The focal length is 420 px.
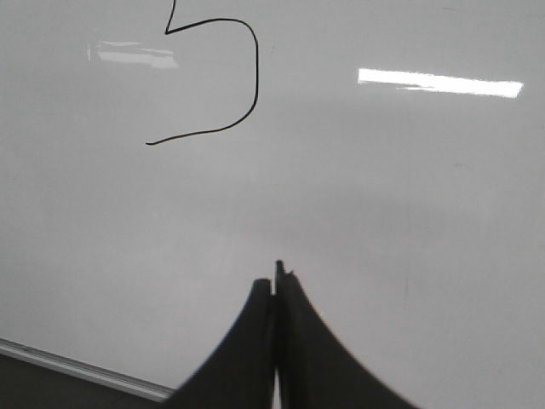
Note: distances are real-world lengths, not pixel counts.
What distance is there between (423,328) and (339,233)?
93 millimetres

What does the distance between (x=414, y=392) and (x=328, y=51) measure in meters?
0.263

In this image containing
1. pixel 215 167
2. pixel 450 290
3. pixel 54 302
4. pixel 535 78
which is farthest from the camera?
pixel 54 302

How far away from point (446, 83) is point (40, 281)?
1.307ft

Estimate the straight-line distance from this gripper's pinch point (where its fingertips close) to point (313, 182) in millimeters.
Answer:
209

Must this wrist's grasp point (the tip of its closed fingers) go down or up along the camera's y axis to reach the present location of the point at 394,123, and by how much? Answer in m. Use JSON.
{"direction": "up", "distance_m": 0.082}

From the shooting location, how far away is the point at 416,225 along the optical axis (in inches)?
11.96

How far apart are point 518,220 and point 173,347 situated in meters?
0.300

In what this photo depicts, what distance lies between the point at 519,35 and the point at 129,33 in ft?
0.919

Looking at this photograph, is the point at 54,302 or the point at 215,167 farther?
the point at 54,302

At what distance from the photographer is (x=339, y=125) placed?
0.307m

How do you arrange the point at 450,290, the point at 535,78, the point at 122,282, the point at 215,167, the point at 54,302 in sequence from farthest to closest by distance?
the point at 54,302 > the point at 122,282 > the point at 215,167 > the point at 450,290 > the point at 535,78

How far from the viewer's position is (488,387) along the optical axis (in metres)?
0.306

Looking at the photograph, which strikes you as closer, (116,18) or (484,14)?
(484,14)

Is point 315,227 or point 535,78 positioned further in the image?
point 315,227

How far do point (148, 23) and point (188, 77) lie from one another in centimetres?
5.3

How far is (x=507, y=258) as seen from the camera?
0.291 m

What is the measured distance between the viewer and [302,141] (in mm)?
316

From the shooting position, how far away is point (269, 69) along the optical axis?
0.313 metres

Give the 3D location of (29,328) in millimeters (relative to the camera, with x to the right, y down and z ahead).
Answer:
(-244, 136, 430)

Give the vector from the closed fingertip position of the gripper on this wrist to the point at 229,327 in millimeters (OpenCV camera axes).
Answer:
(-38, 82, 243)

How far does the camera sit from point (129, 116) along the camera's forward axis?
13.87 inches

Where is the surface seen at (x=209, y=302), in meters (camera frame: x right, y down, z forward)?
(-0.052, 0.093, 0.361)

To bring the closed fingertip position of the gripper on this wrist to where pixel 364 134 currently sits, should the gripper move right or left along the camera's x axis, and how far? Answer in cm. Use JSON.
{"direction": "right", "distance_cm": 6.6}

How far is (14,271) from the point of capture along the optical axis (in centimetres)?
41.8

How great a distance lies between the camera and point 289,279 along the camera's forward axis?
11.4 cm

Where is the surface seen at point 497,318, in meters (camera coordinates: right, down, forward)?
(0.160, 0.087, 0.298)
